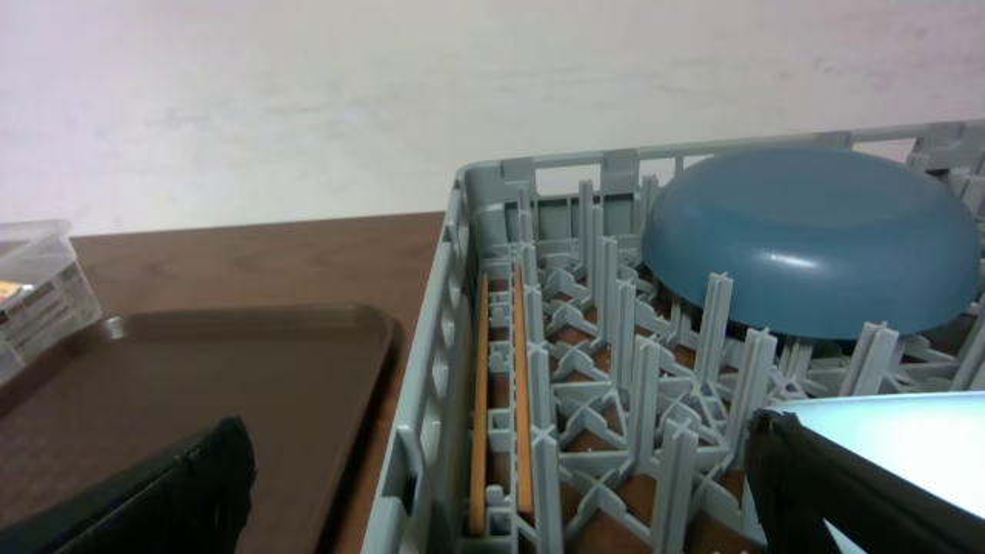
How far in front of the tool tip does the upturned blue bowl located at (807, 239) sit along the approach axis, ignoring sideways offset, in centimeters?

19.5 cm.

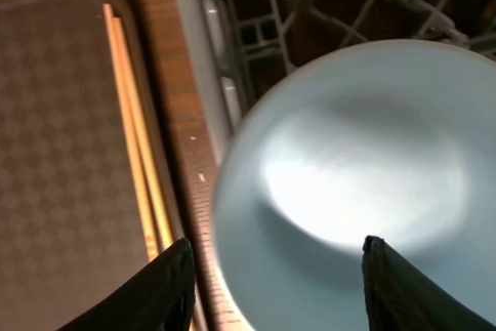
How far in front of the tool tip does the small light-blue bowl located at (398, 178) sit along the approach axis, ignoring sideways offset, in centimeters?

5.2 cm.

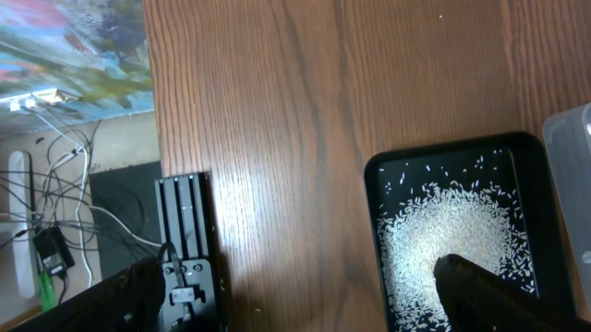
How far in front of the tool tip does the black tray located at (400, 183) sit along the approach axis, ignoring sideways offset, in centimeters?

24.0 cm.

